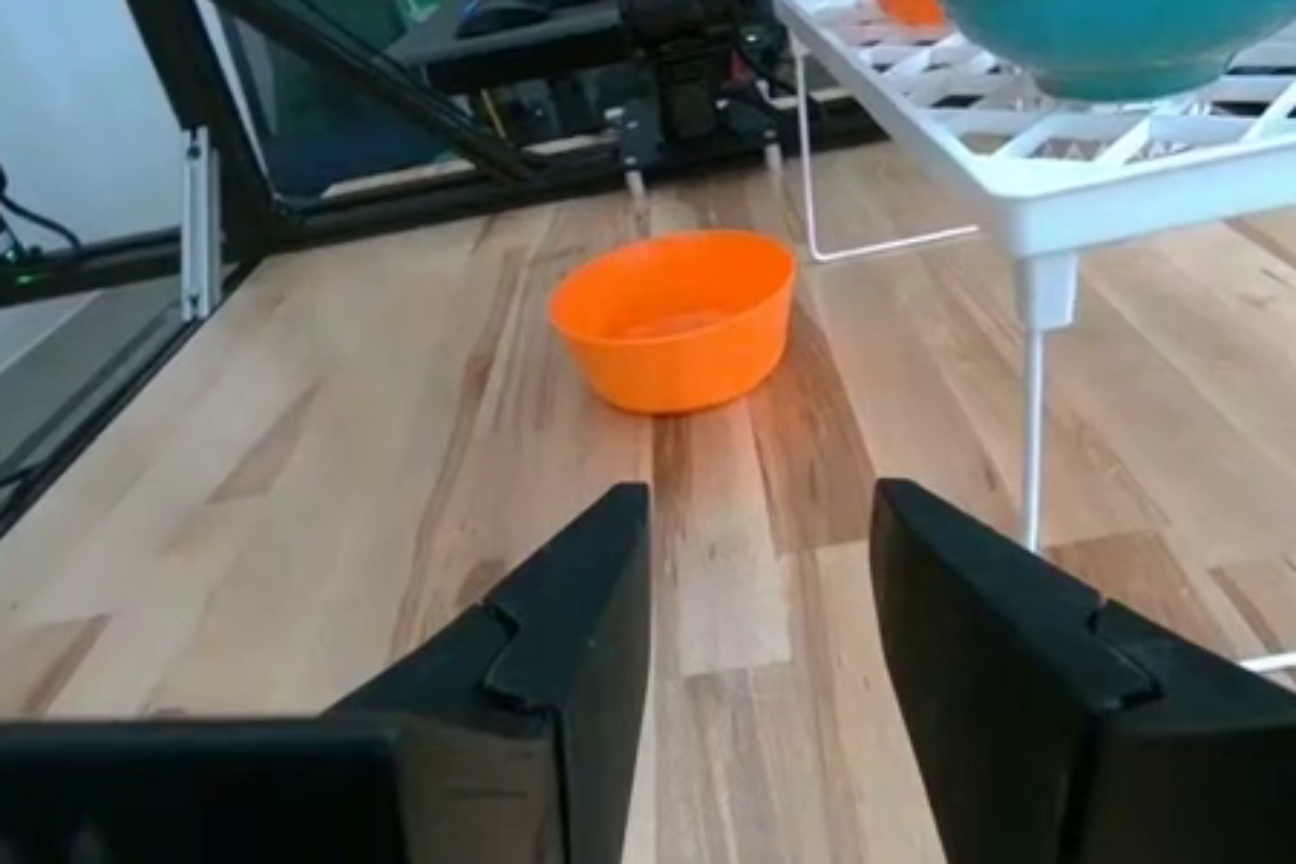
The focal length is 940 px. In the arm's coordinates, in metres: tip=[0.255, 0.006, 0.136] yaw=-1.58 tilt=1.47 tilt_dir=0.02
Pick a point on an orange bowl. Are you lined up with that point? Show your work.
Orange bowl: pixel (675, 309)
Where the gripper would land if lowered vertically: below the picture
Error right in the picture: about -0.041 m
Error up in the picture: about 0.372 m
Picture right, in the arm's axes = (cos(yaw), sin(yaw)) = (cos(-1.58), sin(-1.58)) = (-0.009, -1.000)
Picture up, in the arm's axes = (-sin(yaw), cos(yaw)) = (1.000, -0.009)
Move = error right * picture right + error up * picture up = -0.041 * (-0.009, -1.000) + 0.372 * (1.000, -0.009) = (0.372, 0.038) m
Target = tip + move = (0.255, 0.006) + (0.372, 0.038) = (0.627, 0.044) m
Distance to move = sqrt(0.372^2 + 0.038^2) = 0.374 m
Lined up (within 0.02 m)? 0.374 >= 0.02, so no
